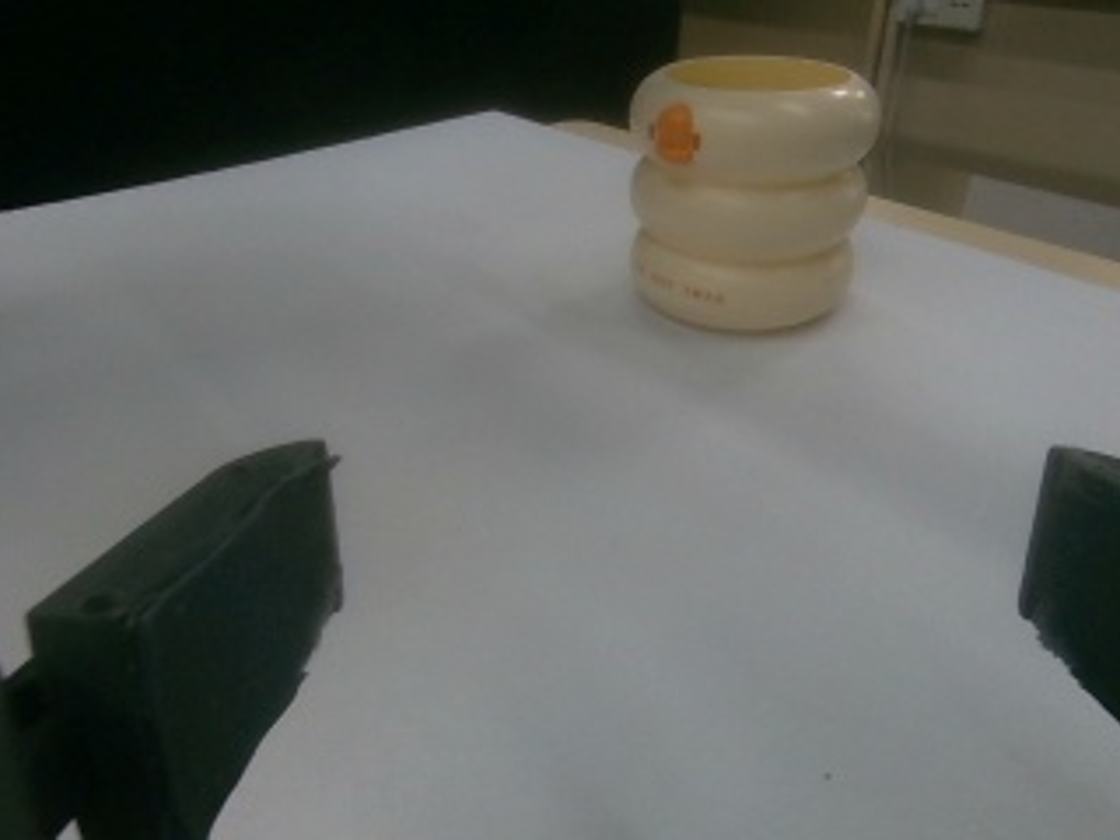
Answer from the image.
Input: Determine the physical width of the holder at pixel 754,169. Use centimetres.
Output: 9.7 cm.
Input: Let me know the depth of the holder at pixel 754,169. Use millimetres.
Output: 289 mm.
